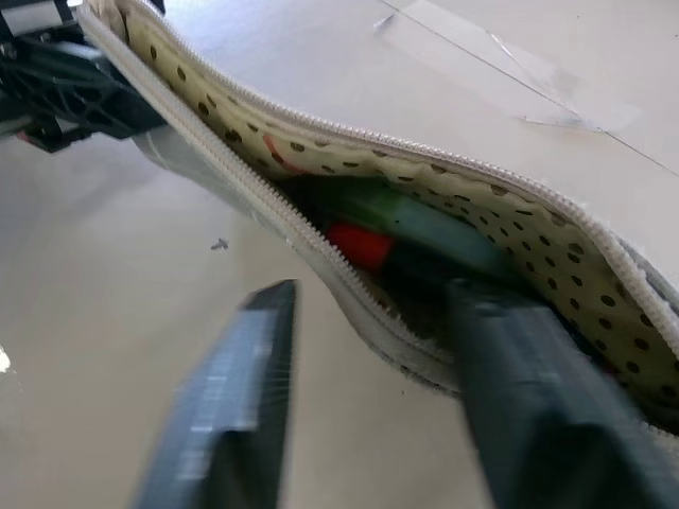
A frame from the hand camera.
The distance separating the markers at (414,240) and the spot at (446,189) is roughly 18 mm.
In this image, the depth of the spot at (556,344) is roughly 64 mm.
The 3D distance between the spot at (556,344) and the spot at (395,232) comes to 58 mm.
The z-distance from the camera to the markers at (414,240) is 114 mm.
The depth of the spot at (446,189) is 102 mm.
The picture puts the spot at (36,53) at a depth of 144 mm.
The depth at the spot at (58,136) is 172 mm.
